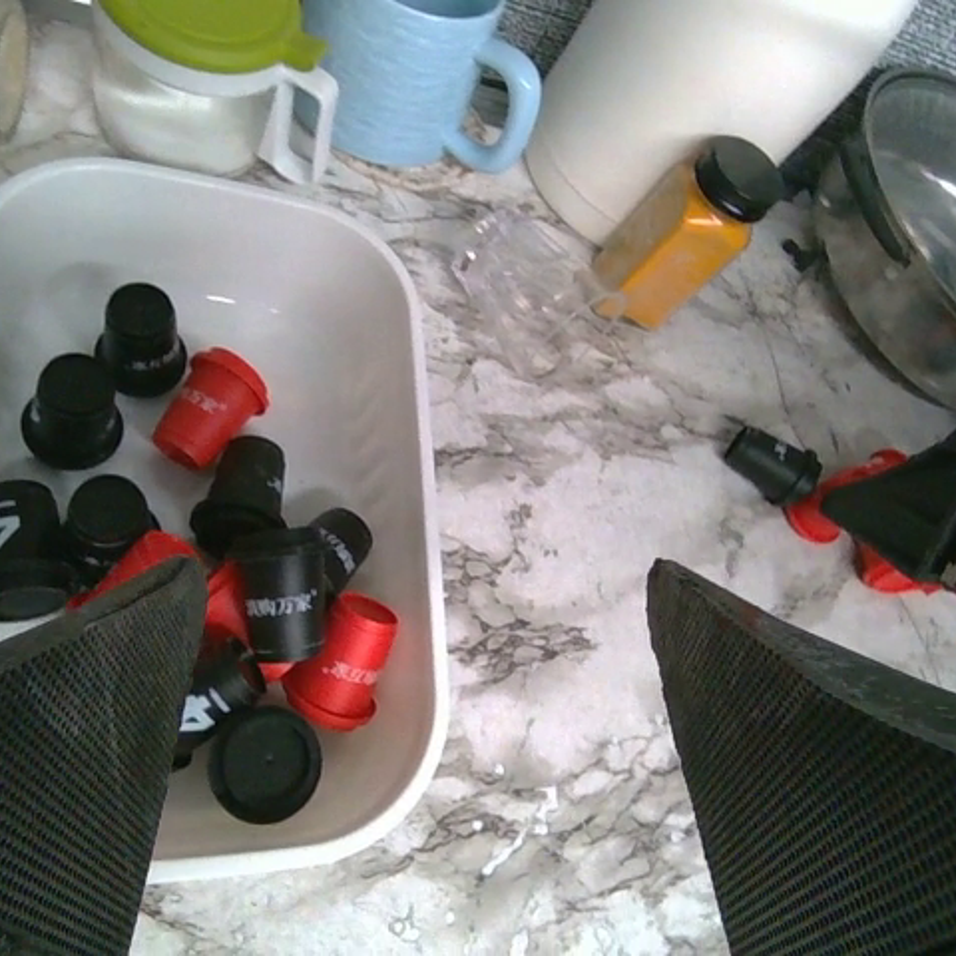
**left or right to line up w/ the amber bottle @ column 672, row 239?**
right

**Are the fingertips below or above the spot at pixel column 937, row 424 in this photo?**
below

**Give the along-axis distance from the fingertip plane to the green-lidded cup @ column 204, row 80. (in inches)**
about 9.6 in

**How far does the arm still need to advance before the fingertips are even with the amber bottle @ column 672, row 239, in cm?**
about 26.1 cm

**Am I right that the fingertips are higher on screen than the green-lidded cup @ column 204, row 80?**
no

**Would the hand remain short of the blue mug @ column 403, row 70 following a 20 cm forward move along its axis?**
yes

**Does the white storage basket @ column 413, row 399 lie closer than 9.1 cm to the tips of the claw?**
no

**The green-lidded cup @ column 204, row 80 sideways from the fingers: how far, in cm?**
left by 8.6 cm

